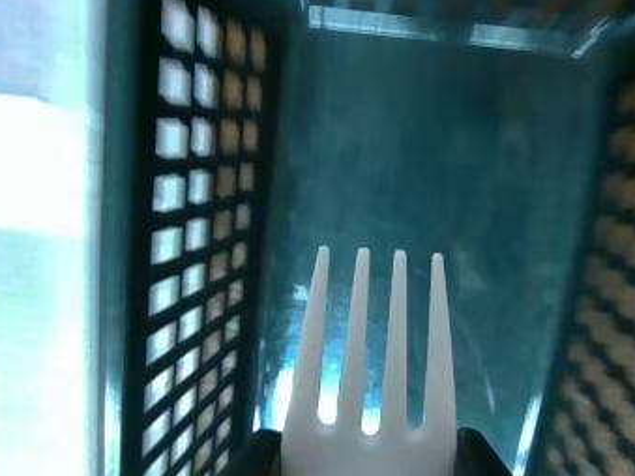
Can you estimate how far the point at <514, 274> is from the point at <461, 250> (mm)? Answer in JSON. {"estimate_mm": 19}
Find how much deeper the point at <40, 340> is than the point at <461, 250> in this image. I need it in mm. Answer in JSON. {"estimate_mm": 42}
For this image, determine the depth of the point at <514, 274>. I need it in mm. Answer in JSON. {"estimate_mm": 194}
Estimate how far from the lens the point at <615, 298> is. I need it in mm. Answer in JSON. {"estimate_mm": 159}
Tell me if the point at <72, 177> is beyond 100 millimetres from the camera. Answer in JSON. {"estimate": true}
The point at <516, 145> is how far from the point at <40, 340> (mm)? Answer in JSON. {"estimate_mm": 188}
